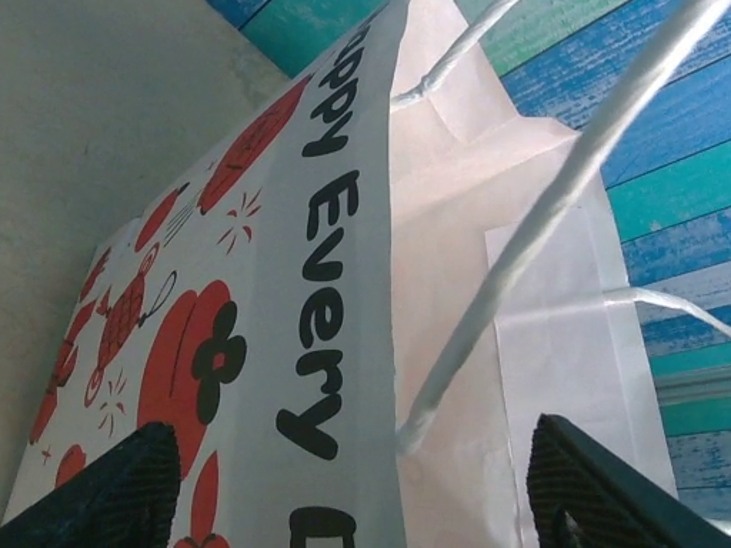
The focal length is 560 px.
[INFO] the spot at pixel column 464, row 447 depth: 226 millimetres
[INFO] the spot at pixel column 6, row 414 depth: 277 millimetres
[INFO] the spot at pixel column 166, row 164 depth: 390 millimetres
